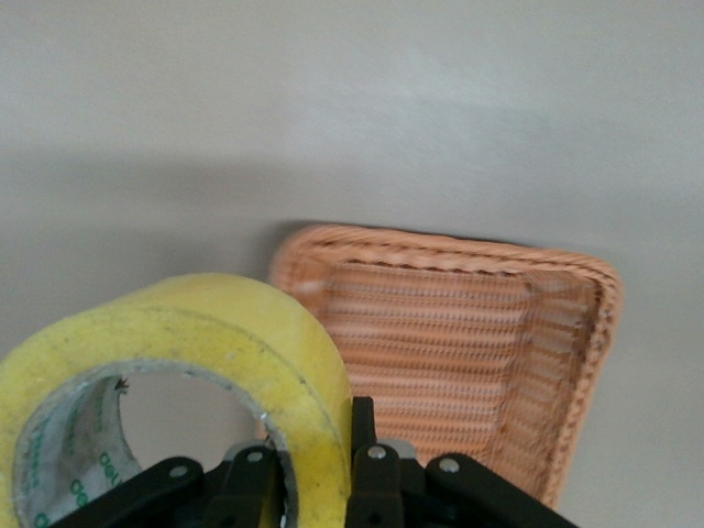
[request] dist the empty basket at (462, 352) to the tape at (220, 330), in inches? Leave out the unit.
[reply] 11.3
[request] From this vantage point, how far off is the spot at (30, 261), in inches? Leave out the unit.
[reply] 12.3
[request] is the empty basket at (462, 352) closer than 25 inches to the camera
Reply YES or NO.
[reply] YES.
